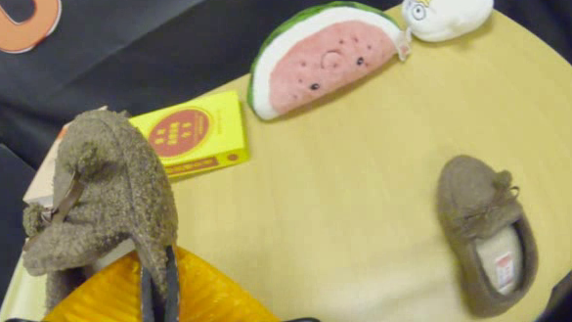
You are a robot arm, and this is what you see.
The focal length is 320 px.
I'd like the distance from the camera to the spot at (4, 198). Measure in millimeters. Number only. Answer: 770
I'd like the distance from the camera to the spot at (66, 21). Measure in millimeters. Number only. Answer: 570
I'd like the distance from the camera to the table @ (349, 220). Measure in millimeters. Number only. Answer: 399
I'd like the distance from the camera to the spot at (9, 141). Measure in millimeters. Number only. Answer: 789
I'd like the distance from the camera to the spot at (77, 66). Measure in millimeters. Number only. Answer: 668
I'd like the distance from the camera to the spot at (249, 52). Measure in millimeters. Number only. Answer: 759
